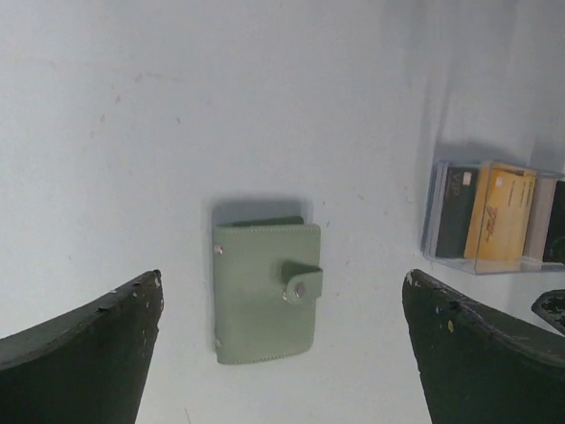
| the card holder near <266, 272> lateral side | left |
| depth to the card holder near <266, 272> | 30.3 cm |
